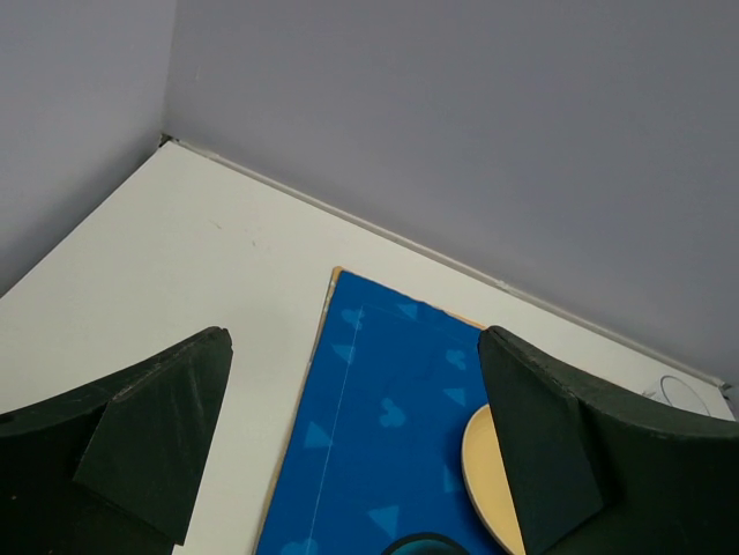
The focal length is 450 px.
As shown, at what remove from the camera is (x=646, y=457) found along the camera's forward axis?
0.061 m

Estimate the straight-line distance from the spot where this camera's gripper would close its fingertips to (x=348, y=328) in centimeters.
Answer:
42.2

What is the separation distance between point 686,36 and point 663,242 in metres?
0.307

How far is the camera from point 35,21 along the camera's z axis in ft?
1.206

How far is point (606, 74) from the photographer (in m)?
0.571

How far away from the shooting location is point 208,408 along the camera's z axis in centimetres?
13.1

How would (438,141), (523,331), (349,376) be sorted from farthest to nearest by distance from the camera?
(523,331) > (438,141) > (349,376)

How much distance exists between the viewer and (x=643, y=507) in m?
0.063

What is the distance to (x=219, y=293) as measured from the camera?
0.526 meters

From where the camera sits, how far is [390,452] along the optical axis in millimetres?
477

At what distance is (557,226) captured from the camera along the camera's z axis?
0.724m

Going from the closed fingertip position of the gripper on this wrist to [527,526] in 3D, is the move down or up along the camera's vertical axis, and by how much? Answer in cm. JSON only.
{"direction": "down", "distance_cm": 4.3}

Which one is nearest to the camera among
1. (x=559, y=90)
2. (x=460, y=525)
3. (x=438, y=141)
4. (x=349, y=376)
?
(x=460, y=525)

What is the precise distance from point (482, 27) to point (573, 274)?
433 mm

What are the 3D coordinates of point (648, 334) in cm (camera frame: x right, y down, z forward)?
(52.3, 9.6, 85.0)

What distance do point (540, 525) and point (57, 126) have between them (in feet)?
1.768

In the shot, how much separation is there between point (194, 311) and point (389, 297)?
0.265m

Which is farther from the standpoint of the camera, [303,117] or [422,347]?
[303,117]

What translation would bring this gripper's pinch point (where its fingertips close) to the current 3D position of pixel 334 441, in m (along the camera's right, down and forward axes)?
(-0.033, 0.143, 0.309)

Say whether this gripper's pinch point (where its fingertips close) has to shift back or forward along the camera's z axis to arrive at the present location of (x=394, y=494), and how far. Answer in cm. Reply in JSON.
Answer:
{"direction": "forward", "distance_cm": 29.8}

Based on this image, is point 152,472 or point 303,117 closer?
point 152,472

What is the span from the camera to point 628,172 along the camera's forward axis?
0.651 m

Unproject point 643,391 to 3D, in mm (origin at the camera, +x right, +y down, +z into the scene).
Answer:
(459, 181, 758)

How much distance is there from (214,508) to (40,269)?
0.295 metres

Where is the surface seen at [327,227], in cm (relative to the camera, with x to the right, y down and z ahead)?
(-7.0, -8.7, 69.7)

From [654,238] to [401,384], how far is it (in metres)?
0.489
